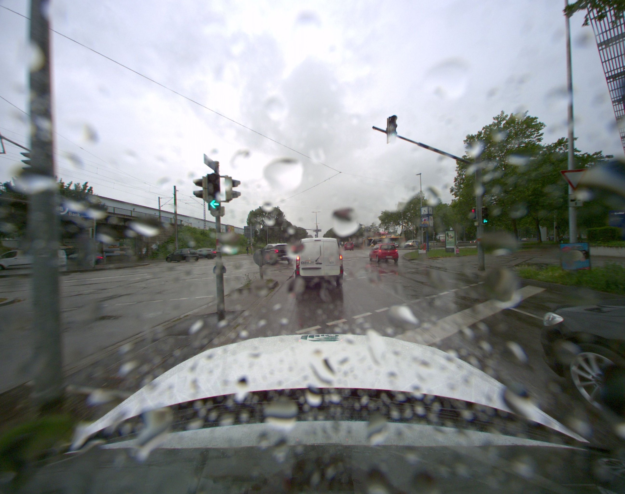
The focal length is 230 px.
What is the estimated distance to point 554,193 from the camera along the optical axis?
25.6 meters

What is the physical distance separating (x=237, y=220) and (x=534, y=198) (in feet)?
112

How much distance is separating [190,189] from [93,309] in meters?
4.74

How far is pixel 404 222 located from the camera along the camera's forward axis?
74.5m

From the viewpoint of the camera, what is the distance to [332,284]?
26.3 ft

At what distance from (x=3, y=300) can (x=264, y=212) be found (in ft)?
192

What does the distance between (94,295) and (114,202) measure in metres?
71.6

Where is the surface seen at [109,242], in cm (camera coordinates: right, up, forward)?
(-3027, 45, 3414)

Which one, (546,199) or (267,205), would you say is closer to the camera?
(546,199)

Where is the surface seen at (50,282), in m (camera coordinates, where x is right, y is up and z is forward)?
(-2.39, -0.32, 2.10)

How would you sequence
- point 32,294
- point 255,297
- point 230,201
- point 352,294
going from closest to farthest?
point 32,294 < point 230,201 < point 255,297 < point 352,294

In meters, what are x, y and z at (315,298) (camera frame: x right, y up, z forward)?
(-0.05, -1.75, 7.76)

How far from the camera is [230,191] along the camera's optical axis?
5522 millimetres

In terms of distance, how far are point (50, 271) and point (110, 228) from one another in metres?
44.2

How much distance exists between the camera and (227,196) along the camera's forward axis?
5.53 meters

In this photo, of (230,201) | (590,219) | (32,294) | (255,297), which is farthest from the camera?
(590,219)

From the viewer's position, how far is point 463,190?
1242 inches

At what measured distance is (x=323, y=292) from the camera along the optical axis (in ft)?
26.2

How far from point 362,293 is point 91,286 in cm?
1185

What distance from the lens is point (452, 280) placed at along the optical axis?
9.08 meters

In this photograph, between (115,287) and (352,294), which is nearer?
(352,294)

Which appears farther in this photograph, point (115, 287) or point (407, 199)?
point (407, 199)

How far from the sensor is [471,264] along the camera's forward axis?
46.8 ft
